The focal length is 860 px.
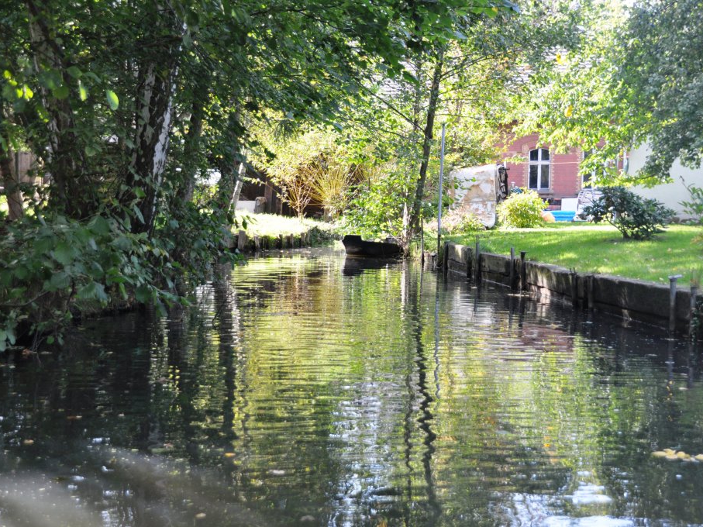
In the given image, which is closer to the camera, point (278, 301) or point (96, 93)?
point (96, 93)

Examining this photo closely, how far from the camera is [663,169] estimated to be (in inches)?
893

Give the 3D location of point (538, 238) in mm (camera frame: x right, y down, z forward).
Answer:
(5363, -723, 24588)

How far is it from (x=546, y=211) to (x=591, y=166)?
7.63 metres

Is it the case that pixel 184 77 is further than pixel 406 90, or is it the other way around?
pixel 406 90

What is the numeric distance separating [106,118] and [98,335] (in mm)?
2818

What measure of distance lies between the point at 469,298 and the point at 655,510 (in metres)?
12.0

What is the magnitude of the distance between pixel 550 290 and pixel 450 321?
417 cm

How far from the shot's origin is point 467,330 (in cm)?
1195

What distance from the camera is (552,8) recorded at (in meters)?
27.9

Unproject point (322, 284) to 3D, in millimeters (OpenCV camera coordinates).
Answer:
(-642, 465, 18706)

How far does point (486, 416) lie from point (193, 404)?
2.41m

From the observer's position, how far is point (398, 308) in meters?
14.5

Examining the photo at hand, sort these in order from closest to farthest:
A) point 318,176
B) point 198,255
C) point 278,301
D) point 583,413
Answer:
point 583,413, point 198,255, point 278,301, point 318,176

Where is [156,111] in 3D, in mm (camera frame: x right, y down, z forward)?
(-2299, -1800, 10142)

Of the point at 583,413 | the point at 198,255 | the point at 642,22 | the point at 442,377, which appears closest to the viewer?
the point at 583,413

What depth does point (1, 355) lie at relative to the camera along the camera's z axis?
9.15 meters

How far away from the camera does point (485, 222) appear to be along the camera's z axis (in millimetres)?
34478

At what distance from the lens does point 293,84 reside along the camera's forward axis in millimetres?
9557

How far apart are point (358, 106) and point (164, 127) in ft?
19.0

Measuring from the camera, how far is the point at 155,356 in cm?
939

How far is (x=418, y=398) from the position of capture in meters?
7.42

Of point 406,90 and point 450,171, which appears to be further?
point 450,171
